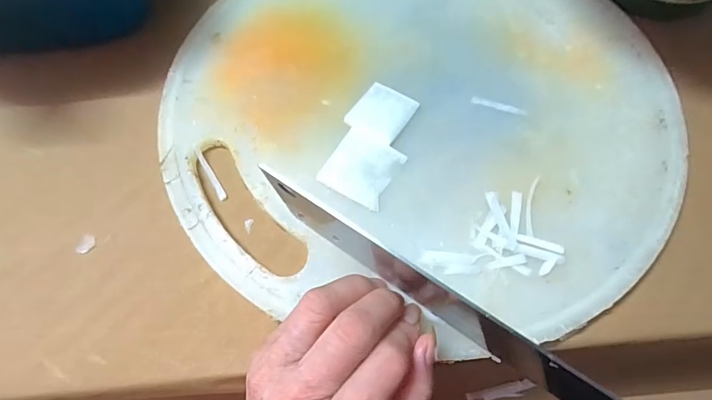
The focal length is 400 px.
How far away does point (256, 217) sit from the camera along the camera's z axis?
252 millimetres

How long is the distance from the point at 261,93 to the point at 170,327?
16.3 centimetres

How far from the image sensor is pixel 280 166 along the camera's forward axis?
259 mm

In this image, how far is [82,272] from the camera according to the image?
0.783ft

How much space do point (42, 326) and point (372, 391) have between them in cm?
19.4

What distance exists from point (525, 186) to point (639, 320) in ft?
0.32

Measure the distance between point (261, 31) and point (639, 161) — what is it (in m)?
0.28

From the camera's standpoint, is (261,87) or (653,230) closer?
(653,230)

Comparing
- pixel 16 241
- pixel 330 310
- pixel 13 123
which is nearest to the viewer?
pixel 330 310

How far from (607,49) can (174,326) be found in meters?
0.34

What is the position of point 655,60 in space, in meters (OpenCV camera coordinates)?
(0.214, -0.100, 0.287)

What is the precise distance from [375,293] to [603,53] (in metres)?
0.25

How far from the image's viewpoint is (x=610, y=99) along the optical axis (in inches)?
10.85

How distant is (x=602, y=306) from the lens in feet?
0.71

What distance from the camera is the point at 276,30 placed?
1.009 ft

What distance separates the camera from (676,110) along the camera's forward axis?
269mm

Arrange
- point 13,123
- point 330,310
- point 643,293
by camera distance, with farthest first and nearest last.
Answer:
1. point 13,123
2. point 643,293
3. point 330,310

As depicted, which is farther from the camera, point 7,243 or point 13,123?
point 13,123

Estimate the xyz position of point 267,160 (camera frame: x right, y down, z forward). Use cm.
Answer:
(-5.8, -2.6, 26.1)

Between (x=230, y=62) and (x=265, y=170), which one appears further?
(x=230, y=62)

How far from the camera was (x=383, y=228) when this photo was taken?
238mm

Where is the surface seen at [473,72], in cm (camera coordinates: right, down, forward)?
(8.4, -9.1, 28.7)

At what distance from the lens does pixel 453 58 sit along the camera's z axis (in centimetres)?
29.2
